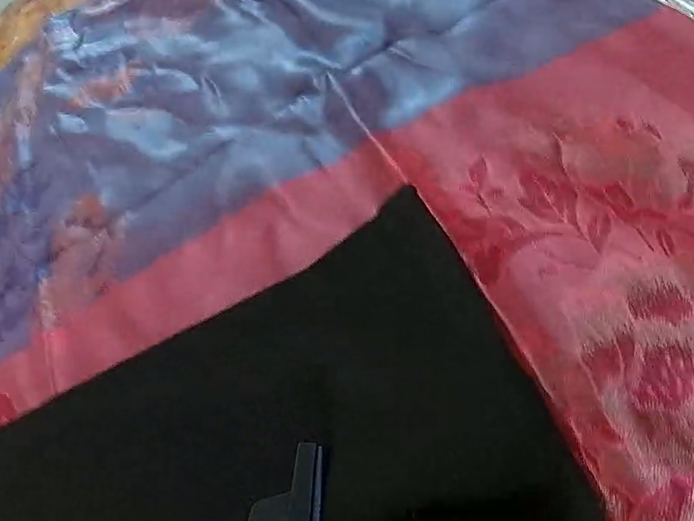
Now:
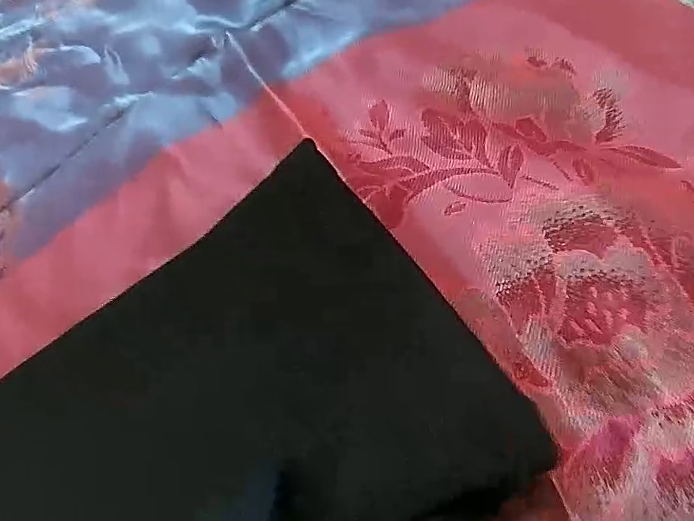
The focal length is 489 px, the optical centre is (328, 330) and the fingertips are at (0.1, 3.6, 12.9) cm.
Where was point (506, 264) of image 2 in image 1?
[591, 328]
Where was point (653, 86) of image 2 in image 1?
out of view
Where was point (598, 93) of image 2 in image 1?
[681, 160]
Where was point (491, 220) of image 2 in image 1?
[580, 284]
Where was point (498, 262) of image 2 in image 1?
[584, 325]
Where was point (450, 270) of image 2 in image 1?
[539, 330]
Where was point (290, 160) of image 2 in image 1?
[388, 205]
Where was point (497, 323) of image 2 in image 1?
[579, 382]
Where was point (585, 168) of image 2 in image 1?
[666, 238]
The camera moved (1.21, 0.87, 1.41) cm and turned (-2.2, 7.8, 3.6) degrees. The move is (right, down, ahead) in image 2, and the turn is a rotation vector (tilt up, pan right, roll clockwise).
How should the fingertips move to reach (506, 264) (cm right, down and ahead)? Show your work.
Match in image 1: (591, 328)
Lens distortion: noticeable, but triangulation still works here
Without the rotation = (591, 328) rotated by (2.2, -7.8, -3.6) degrees = (510, 296)
Shift in y = 296 - 264 = 32 px
Pixels from centre = 296 - 330 = -34 px
Depth = (focal length * move down - pixels from centre * move ahead) / shift = (489 * 0.87 - (-34) * 1.41) / 32 = (425.43 - (-47.94)) / 32 = 473.37 / 32 = 14.8 cm
Right of the camera ≈ 5.7 cm
Down from the camera ≈ -2.1 cm
Offset = (right, down, depth) - fingertips = (5.7, -2.1, 14.8) - (0.1, 3.6, 12.9) = (5.6, -5.7, 1.9) cm
Between the fingers? no
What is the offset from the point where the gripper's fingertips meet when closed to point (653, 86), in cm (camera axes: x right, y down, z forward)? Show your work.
Match in image 1: out of view, so can't triangulate
Depth ≈ 14.5 cm
Right of the camera ≈ 13.0 cm
Down from the camera ≈ -9.8 cm
Offset = (right, down, depth) - fingertips = (13.0, -9.8, 14.5) - (0.1, 3.6, 12.9) = (12.9, -13.4, 1.6) cm
Between the fingers? no
